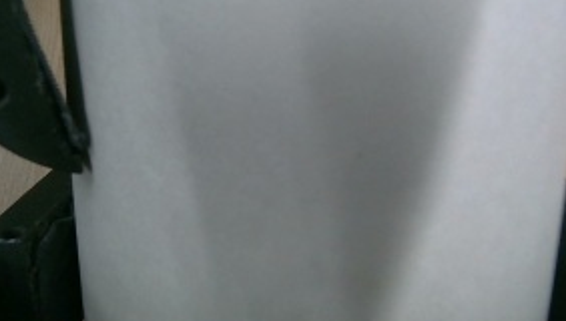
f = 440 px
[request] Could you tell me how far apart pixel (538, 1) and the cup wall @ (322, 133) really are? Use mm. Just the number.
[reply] 28
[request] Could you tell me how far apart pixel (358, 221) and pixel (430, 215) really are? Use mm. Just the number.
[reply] 9
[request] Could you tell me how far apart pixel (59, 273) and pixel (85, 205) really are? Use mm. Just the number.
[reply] 16
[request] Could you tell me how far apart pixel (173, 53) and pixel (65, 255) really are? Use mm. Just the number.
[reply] 43
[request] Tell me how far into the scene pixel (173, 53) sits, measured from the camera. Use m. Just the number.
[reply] 0.047
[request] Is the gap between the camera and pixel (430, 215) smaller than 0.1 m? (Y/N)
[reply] Y.
